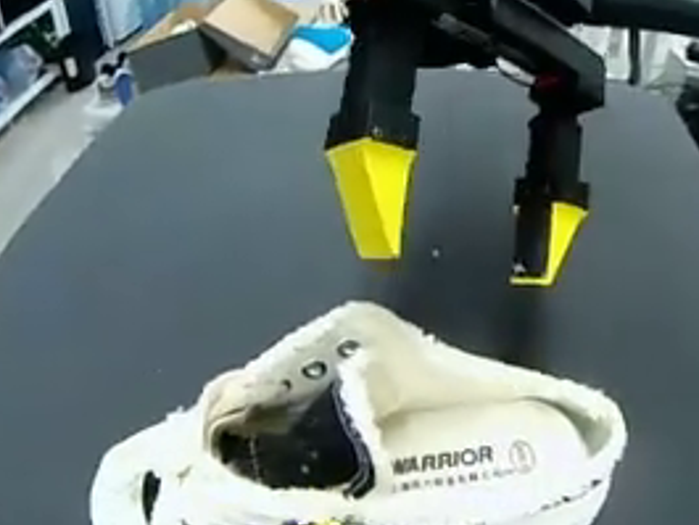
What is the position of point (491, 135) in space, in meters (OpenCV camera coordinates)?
(0.128, -0.121, 0.506)

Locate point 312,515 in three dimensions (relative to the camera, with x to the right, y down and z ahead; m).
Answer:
(-0.016, 0.082, 0.173)

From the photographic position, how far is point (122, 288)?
41.8 centimetres

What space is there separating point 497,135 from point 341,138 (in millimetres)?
335

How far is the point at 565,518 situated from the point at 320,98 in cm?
50.8

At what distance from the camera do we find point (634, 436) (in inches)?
10.29

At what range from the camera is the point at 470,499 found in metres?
0.18

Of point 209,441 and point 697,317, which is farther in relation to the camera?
point 697,317

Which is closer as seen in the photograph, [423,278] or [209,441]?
[209,441]

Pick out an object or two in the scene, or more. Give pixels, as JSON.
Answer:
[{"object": "shoe", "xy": [357, 470]}]

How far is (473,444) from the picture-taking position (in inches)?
9.14

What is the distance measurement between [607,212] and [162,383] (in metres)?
0.35

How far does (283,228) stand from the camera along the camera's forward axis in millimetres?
437

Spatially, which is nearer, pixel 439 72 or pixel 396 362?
pixel 396 362

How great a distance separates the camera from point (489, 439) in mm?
232

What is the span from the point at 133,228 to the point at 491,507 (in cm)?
39.9

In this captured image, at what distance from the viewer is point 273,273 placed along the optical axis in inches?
15.79

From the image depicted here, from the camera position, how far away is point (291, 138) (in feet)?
1.79
